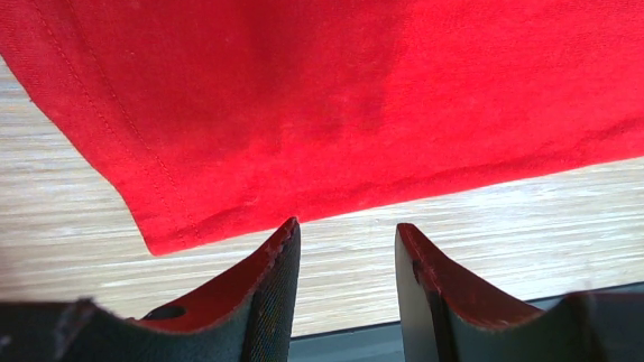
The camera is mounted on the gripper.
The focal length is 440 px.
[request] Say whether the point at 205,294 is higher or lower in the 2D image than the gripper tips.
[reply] lower
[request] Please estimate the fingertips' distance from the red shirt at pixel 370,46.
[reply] 0.059 meters
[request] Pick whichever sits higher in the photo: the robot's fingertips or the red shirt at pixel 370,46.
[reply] the red shirt at pixel 370,46
